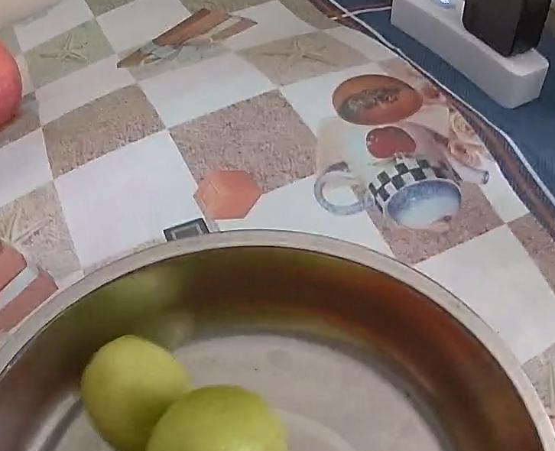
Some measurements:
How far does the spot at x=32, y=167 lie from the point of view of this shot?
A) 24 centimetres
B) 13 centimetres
A

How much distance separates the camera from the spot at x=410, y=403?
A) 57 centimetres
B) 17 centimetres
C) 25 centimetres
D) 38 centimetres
B

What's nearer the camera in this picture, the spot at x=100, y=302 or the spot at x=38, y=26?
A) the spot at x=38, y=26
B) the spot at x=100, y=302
B

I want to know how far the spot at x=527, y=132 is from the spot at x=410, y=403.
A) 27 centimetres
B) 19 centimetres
B

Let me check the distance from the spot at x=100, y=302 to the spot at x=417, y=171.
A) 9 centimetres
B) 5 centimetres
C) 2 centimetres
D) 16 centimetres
D

